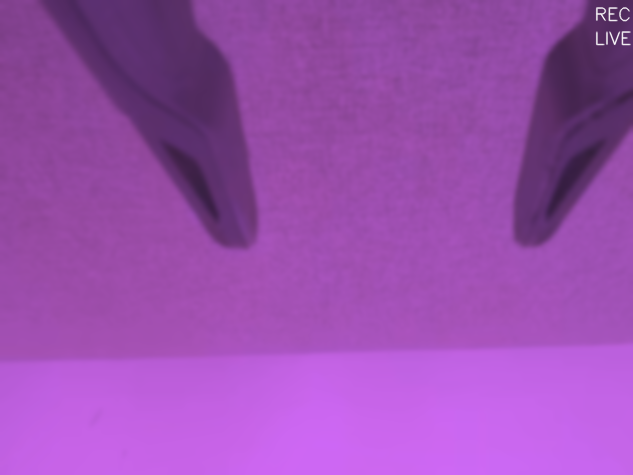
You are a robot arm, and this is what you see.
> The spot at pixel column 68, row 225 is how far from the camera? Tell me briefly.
Approximately 327 mm.
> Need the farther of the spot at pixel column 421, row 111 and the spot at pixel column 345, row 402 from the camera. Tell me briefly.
It's the spot at pixel column 345, row 402.
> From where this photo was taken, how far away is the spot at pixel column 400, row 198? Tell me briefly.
It's about 302 mm away.
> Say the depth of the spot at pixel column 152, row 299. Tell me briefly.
Around 394 mm.
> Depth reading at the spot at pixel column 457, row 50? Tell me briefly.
That's 232 mm.
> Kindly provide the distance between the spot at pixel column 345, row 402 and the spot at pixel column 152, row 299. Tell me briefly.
Best guess: 307 mm.
